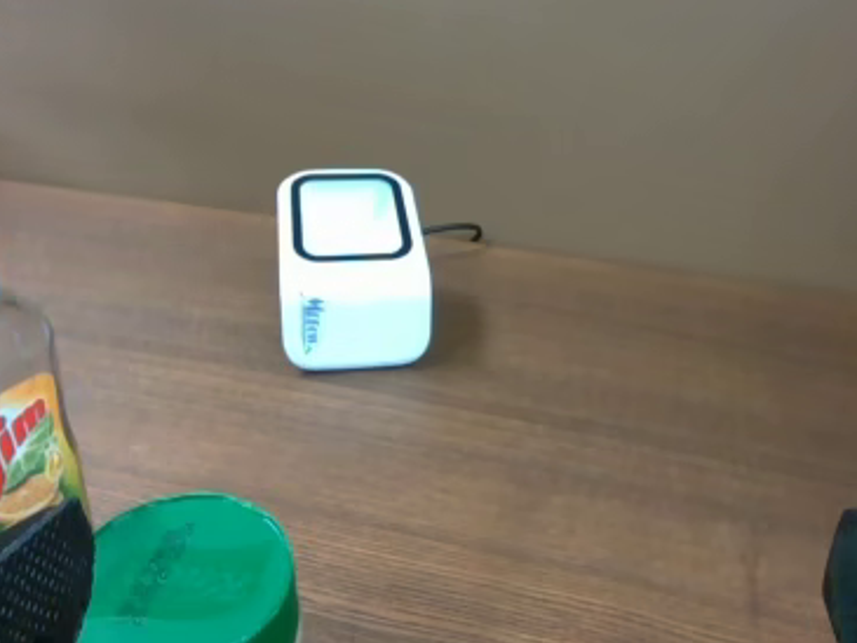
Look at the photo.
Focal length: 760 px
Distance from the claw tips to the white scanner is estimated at 36 cm.
